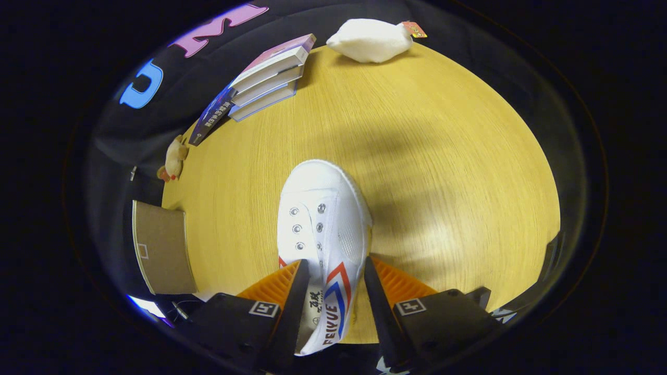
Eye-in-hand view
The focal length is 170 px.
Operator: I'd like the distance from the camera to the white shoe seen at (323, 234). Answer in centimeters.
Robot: 14.3 cm
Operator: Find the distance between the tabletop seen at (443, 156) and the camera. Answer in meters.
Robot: 0.156 m
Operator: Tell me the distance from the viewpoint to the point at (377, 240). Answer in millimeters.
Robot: 161 mm
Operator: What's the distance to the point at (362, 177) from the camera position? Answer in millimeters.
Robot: 183 mm
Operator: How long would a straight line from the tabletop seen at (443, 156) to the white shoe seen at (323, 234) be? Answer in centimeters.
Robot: 15.3 cm
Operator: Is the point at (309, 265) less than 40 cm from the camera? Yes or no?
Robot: yes
